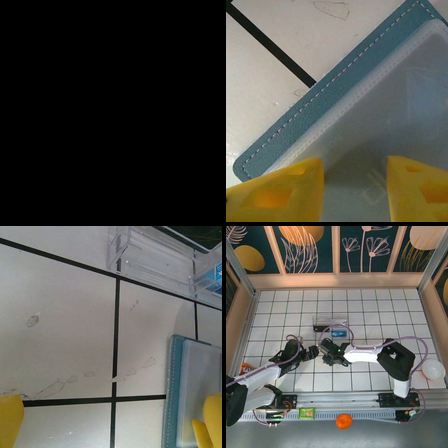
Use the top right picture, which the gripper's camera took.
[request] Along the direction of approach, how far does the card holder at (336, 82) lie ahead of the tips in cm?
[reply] 2.1 cm
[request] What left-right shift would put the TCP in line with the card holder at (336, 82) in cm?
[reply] 0.7 cm left
